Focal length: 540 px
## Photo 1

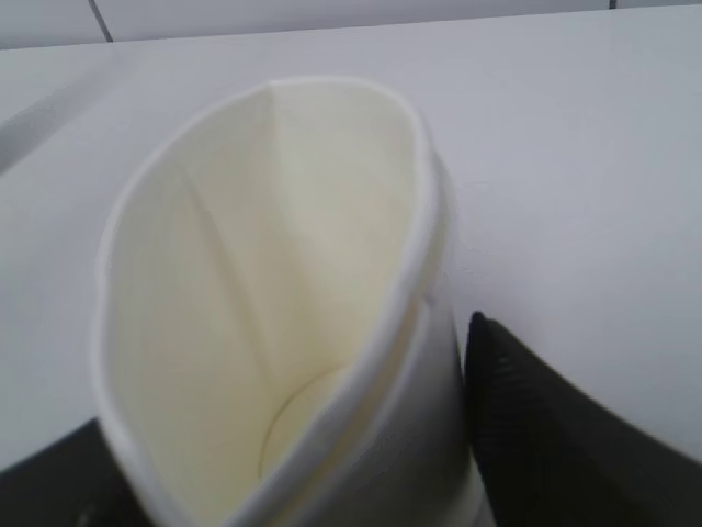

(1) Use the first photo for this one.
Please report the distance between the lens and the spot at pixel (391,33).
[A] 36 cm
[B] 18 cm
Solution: A
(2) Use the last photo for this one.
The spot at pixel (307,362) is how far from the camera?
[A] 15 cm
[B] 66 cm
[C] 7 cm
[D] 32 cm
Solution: A
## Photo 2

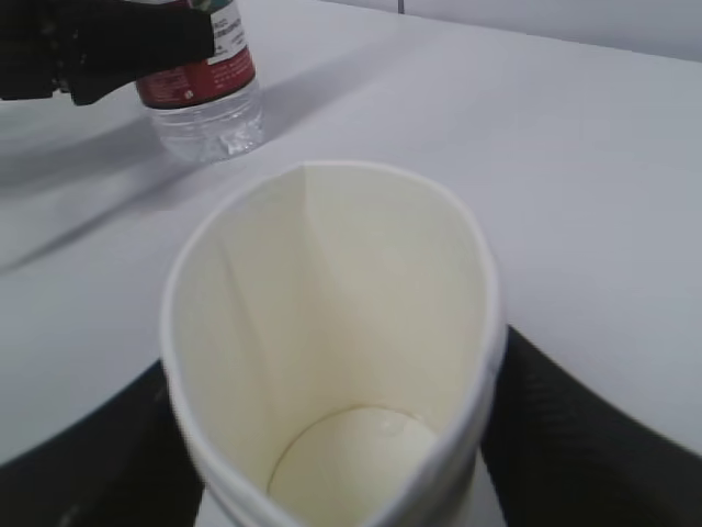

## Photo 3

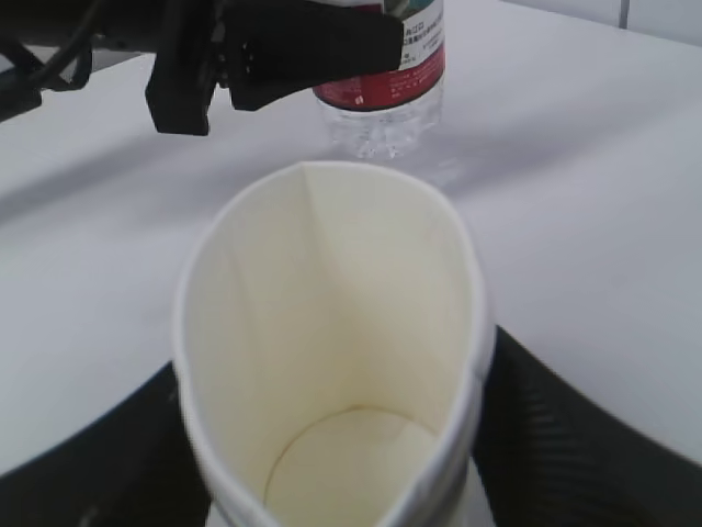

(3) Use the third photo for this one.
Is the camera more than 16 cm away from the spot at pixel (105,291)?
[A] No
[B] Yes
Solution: B
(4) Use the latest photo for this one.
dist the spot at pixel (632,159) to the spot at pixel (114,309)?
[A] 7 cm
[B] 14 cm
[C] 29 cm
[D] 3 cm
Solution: C
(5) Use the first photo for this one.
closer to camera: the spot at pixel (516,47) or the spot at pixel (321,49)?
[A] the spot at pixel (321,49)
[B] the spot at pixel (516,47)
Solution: B
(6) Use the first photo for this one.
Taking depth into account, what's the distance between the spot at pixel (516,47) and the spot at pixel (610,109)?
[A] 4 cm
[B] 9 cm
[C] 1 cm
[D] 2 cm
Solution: B
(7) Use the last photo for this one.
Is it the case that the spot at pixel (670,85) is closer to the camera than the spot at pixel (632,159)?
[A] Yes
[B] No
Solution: B
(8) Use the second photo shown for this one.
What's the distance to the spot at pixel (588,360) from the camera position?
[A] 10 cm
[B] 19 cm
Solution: B
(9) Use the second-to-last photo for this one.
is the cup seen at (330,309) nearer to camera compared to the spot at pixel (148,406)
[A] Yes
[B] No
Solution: B
